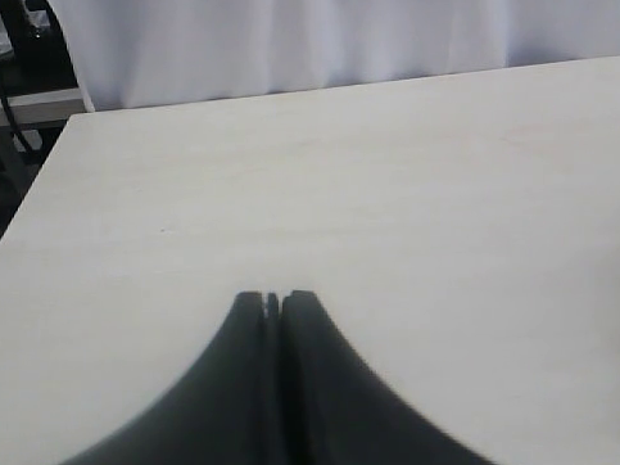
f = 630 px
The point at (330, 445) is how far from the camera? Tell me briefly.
The camera is 6.7 cm from the point at (330, 445).
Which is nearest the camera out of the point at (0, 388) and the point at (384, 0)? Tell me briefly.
It looks like the point at (0, 388) is nearer.
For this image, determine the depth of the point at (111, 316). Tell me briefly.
37.1 cm or so.
